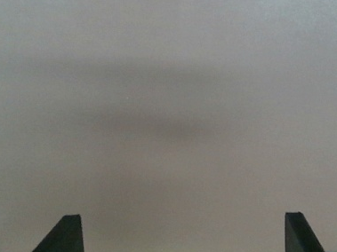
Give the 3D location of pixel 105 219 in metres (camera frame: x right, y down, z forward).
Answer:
(-0.122, 0.184, 0.717)

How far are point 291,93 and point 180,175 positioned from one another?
25.4cm

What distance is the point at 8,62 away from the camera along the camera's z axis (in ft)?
2.18

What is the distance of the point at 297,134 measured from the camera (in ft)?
1.93

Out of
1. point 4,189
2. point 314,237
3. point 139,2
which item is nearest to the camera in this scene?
point 314,237

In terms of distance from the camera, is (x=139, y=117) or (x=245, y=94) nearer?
(x=245, y=94)

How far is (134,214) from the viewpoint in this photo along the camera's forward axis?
70.0 cm

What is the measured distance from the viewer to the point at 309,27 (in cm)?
53.3

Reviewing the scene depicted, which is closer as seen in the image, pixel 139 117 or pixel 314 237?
pixel 314 237

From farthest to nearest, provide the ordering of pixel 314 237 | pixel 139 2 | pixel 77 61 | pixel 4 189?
pixel 4 189
pixel 77 61
pixel 139 2
pixel 314 237

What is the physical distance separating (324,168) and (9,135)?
599 millimetres

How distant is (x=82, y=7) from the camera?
0.60 metres

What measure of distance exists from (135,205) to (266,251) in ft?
0.87

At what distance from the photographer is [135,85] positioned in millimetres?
625

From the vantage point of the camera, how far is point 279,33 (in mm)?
546

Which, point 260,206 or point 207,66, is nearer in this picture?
point 207,66

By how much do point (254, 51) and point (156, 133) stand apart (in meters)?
0.23

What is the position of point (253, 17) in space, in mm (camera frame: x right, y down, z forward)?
(140, -181, 547)

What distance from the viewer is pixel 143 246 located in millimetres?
716

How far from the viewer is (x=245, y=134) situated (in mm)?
608

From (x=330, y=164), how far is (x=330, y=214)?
97 millimetres

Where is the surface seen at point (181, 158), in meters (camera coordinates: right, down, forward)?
(0.026, 0.059, 0.647)

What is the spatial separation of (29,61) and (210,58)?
33.4cm
